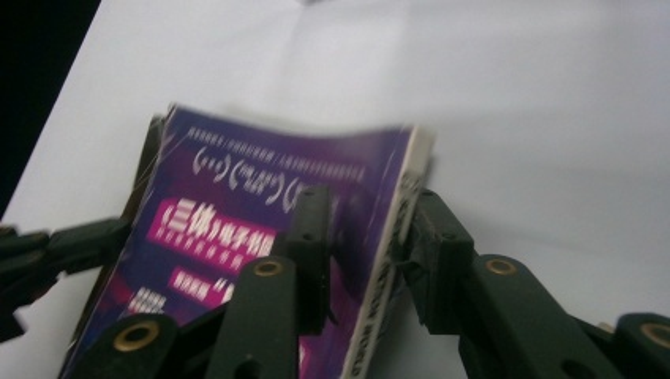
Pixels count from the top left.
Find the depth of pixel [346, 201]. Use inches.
It's about 4.8 inches away.
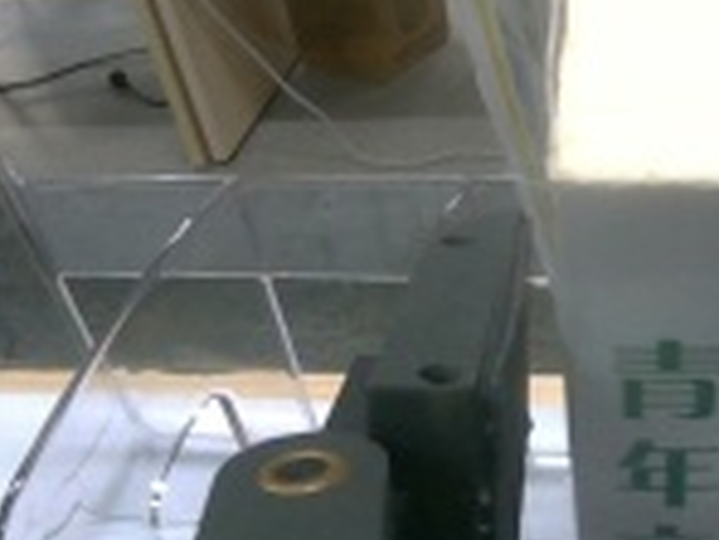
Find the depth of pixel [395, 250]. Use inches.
It's about 13.6 inches away.
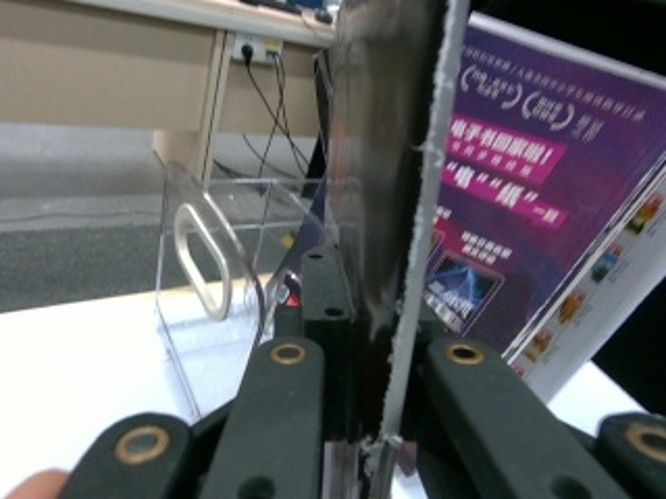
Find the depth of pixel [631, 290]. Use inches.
It's about 11.1 inches away.
